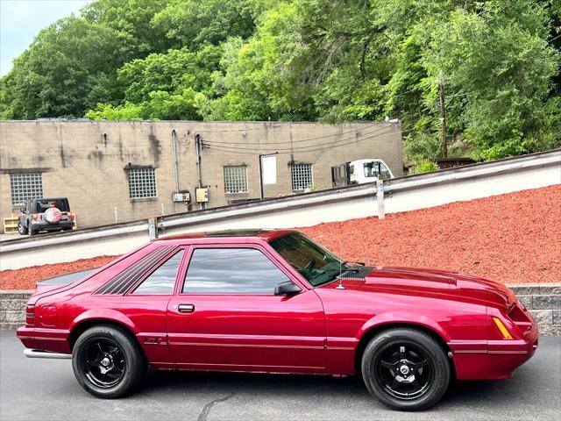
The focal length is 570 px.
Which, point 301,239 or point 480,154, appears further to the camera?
point 480,154

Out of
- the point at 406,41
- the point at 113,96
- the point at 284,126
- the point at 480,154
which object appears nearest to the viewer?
the point at 480,154

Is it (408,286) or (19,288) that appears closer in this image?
(408,286)

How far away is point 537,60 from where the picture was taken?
13.5m

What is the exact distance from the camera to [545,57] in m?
13.9

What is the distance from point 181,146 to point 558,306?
2910 cm

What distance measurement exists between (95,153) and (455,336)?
3032 cm

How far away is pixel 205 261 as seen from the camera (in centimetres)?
518

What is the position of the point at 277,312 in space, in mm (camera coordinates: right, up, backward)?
(-26, -860, -4762)

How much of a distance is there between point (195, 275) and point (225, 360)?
31.3 inches

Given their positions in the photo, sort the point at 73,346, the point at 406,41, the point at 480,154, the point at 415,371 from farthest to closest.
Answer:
1. the point at 406,41
2. the point at 480,154
3. the point at 73,346
4. the point at 415,371

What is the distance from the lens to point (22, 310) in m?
8.46

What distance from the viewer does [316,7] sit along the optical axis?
19094 millimetres

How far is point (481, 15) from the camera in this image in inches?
554

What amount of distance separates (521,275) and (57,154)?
93.6 feet

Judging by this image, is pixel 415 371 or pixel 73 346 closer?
pixel 415 371

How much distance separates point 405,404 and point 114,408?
2.51 m

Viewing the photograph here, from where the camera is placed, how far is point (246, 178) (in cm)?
3525

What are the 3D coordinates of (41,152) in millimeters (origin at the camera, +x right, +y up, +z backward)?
(-12984, 3168, -30750)

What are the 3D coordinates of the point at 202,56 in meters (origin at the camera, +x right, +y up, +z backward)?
(-8.13, 15.94, -58.62)

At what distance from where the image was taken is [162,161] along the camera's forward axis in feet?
110

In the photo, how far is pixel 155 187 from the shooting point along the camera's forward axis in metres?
33.3

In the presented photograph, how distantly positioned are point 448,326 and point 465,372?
0.38 meters
